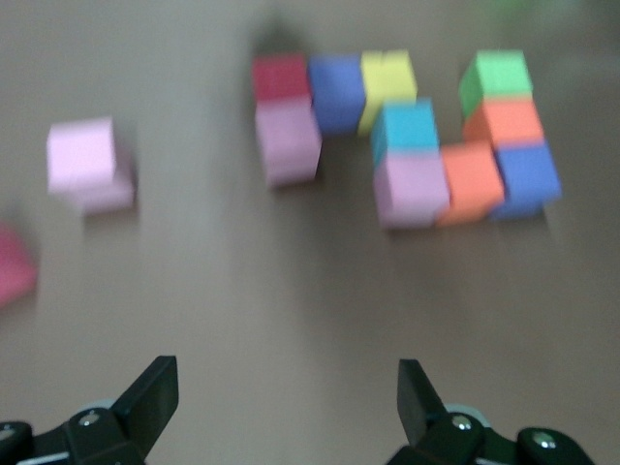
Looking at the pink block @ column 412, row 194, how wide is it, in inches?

3.4 inches

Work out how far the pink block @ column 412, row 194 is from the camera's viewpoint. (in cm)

39.9 centimeters

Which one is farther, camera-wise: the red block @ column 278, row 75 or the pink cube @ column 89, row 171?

The red block

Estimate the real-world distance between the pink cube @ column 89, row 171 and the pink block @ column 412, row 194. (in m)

0.327 meters

